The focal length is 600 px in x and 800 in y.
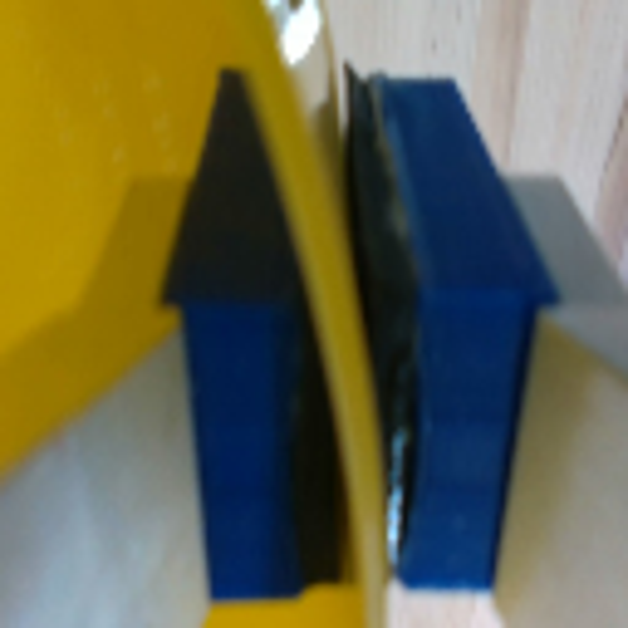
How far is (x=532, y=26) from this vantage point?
360 millimetres

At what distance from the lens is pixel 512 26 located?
35.8 cm

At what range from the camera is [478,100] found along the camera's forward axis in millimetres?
374

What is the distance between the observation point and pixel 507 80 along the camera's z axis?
0.37 meters

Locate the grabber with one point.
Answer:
[345, 370]

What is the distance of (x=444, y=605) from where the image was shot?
1.890ft
